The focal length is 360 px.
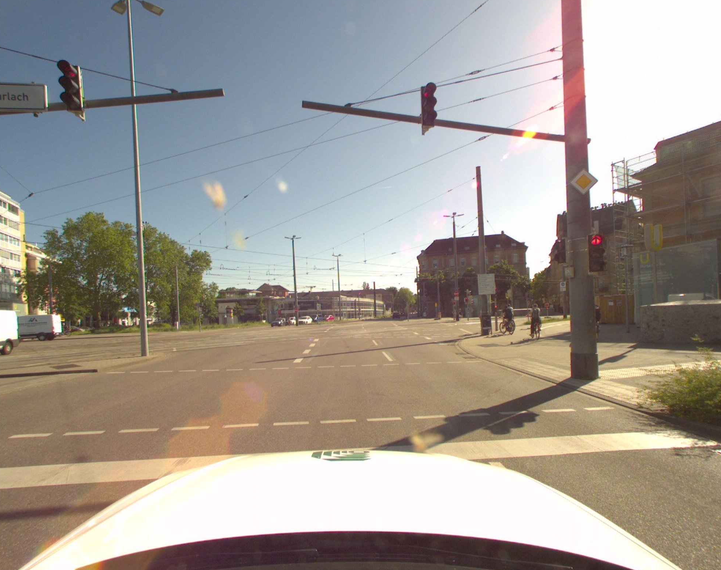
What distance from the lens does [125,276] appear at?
180ft

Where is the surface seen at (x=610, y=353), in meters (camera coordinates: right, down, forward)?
(7.58, 2.11, 11.26)

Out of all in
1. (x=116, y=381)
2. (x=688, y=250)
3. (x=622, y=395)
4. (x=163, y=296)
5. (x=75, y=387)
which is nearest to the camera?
(x=622, y=395)

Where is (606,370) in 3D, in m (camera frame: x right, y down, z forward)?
(5.89, 2.05, 8.89)

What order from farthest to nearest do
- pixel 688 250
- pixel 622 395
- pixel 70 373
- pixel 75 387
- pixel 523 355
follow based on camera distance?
pixel 688 250 → pixel 523 355 → pixel 70 373 → pixel 75 387 → pixel 622 395

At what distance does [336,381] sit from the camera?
323 inches

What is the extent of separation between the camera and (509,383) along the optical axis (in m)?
7.81

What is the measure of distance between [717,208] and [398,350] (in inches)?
986

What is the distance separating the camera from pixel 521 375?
8893mm

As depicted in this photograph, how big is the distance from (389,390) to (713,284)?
64.7 feet

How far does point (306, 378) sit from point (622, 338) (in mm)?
13754

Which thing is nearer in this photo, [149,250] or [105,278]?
[105,278]

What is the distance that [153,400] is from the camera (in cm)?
636

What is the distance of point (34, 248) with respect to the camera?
66.0m

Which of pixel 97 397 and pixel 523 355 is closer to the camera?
pixel 97 397

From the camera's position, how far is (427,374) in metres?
9.17

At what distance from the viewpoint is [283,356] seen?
13.8 meters

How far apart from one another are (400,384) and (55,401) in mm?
6924

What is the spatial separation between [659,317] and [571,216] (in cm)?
810

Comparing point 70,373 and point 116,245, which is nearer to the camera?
point 70,373

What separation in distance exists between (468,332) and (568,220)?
18029mm

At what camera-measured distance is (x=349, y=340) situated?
20.8 metres

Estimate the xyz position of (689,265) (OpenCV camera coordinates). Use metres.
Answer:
(16.32, -0.89, 19.12)
